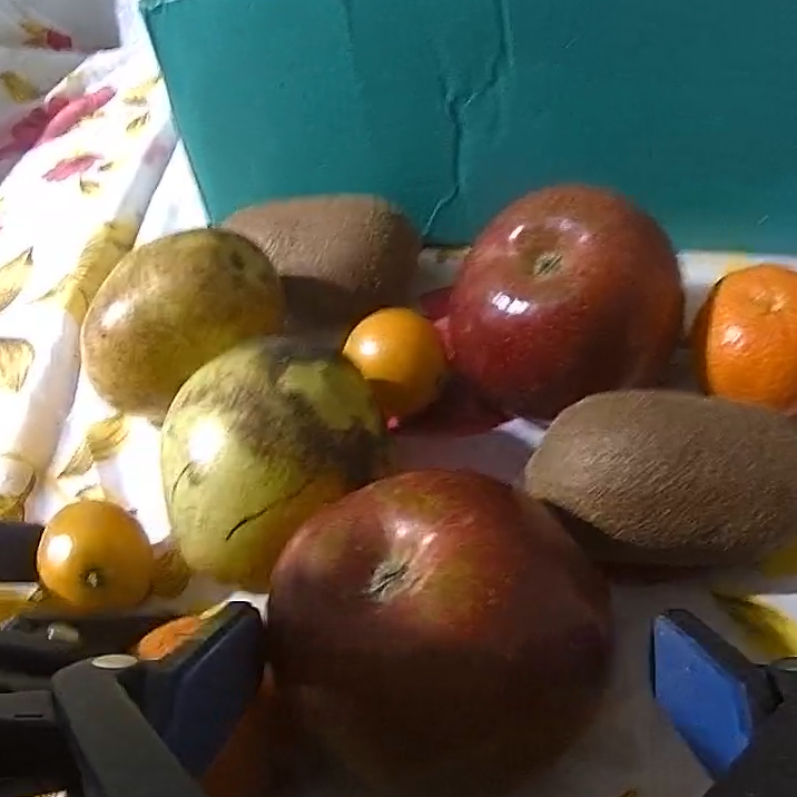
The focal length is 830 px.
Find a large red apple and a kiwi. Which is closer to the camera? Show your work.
Large red apple: pixel (440, 620), depth ≈ 12.2 cm
Kiwi: pixel (656, 480), depth ≈ 17.4 cm
Comparison: 12.2 < 17.4
Closer to the camera: large red apple
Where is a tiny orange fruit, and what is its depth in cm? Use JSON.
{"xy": [767, 334], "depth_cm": 20.8}
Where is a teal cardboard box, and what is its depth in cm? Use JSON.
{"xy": [743, 48], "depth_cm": 21.8}
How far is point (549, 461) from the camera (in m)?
0.187
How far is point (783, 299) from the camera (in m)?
0.210
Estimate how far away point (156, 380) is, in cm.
22.4
